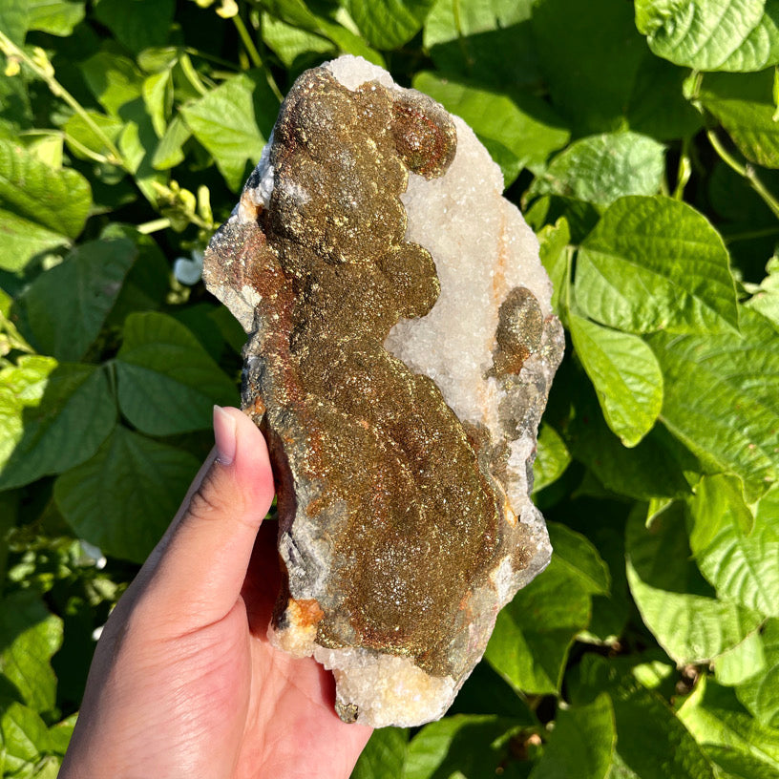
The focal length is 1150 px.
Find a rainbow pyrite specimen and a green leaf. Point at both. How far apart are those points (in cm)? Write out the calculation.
Rainbow pyrite specimen: at (390, 386), depth ~ 31.8 cm
Green leaf: at (548, 616), depth ~ 38.7 cm
Difference in the image plane ~ 9.4 cm
Depth difference = 38.7 - 31.8 = 6.9 cm
Total distance = sqrt(difference in the image plane**2 + depth difference**2) = sqrt(9.4**2 + 6.9**2) = 11.7 cm
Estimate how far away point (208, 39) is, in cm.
46.2
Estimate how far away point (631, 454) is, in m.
0.392
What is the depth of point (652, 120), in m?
0.408
